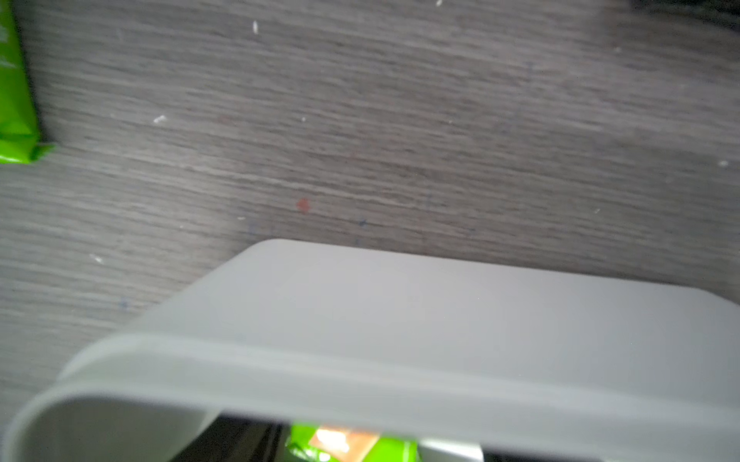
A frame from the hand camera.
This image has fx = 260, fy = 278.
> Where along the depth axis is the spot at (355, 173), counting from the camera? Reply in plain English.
84mm from the camera.
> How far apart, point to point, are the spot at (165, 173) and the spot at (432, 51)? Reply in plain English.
~93mm
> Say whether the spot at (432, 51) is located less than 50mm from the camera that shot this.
no
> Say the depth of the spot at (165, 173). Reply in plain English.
I'd say 86mm.
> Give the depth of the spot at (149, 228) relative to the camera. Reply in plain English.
I'd estimate 91mm.
